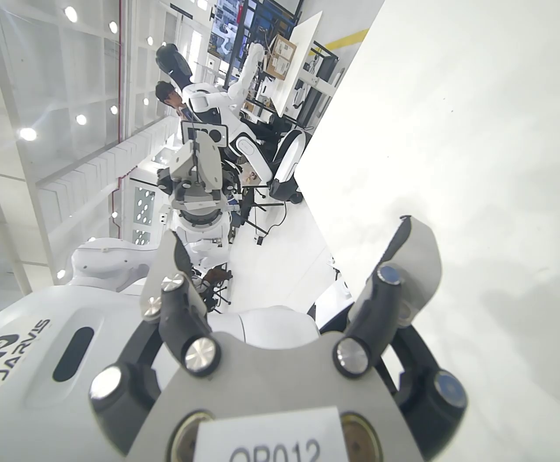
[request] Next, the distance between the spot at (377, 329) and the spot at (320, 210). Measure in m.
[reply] 0.409 metres
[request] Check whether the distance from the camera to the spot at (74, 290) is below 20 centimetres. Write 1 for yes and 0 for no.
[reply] 0
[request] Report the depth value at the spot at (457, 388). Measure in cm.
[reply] 6.1 centimetres
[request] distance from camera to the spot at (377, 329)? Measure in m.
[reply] 0.064 metres
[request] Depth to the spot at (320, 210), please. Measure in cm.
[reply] 46.4 centimetres
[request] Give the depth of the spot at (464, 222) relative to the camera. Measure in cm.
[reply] 20.9 centimetres
